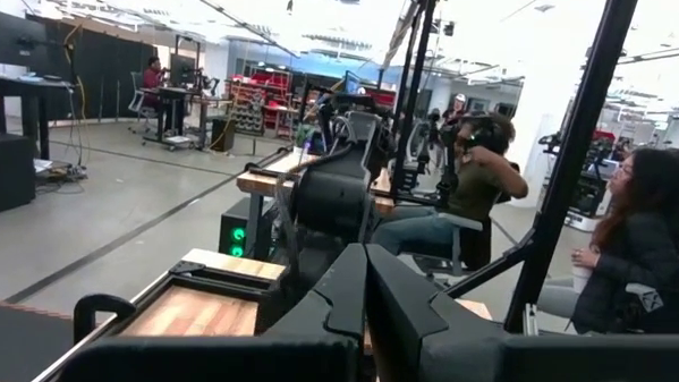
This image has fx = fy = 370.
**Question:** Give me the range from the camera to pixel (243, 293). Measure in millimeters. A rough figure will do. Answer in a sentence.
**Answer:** From the viewpoint of this photo, pixel (243, 293) is 790 mm away.

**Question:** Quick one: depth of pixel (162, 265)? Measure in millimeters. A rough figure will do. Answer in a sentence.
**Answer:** In camera coordinates, pixel (162, 265) has a depth of 2619 mm.

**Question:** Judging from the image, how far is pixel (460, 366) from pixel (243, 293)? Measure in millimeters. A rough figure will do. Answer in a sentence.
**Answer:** The direct distance between pixel (460, 366) and pixel (243, 293) works out to 803 mm.

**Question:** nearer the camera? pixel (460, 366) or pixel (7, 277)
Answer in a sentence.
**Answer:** Between pixel (460, 366) and pixel (7, 277), the one more in the foreground is pixel (460, 366).

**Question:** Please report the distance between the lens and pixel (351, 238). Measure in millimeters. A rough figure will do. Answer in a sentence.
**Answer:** Pixel (351, 238) is at a depth of 352 mm.

